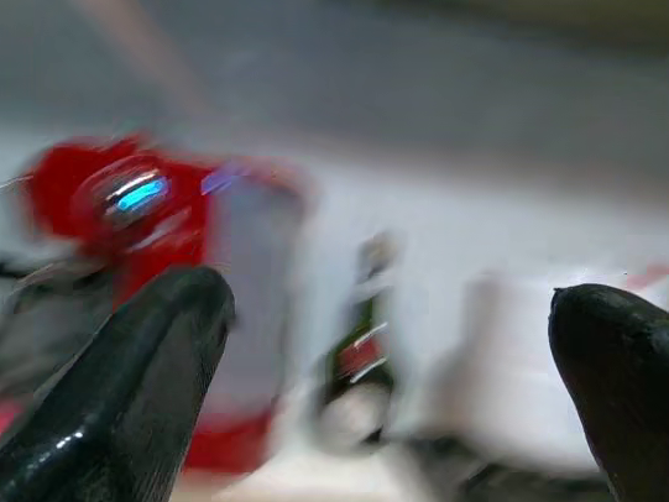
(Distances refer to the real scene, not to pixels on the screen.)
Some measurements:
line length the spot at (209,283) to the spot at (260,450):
411 millimetres.
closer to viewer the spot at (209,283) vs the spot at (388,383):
The spot at (209,283).
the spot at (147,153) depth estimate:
427 millimetres.
